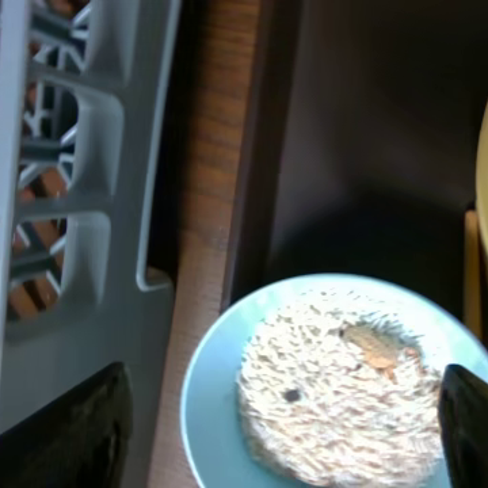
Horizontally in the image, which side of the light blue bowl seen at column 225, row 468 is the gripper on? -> right
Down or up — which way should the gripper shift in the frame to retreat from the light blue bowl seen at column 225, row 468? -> up
